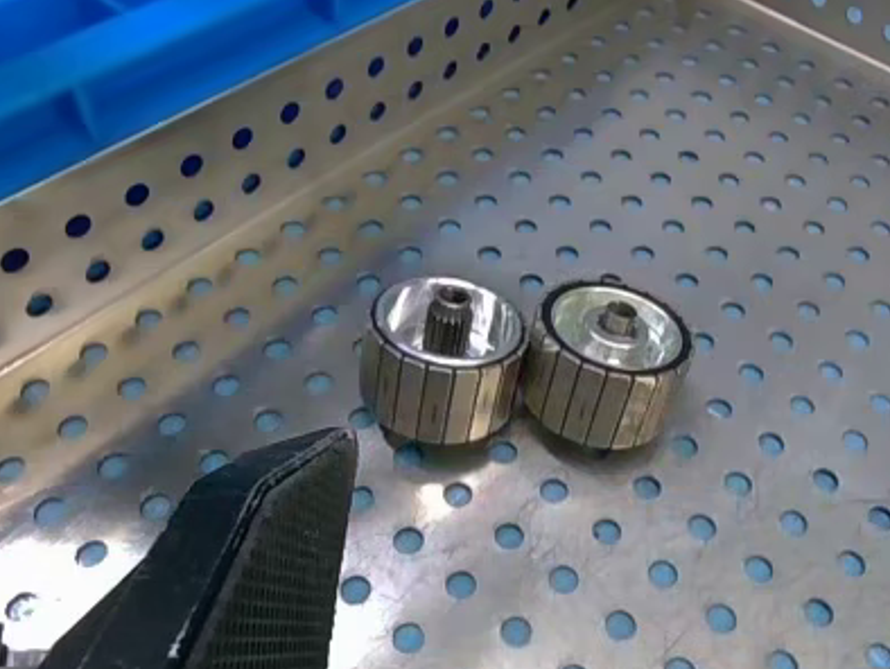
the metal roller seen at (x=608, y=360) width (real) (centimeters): 3.3
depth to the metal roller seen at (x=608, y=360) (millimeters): 191
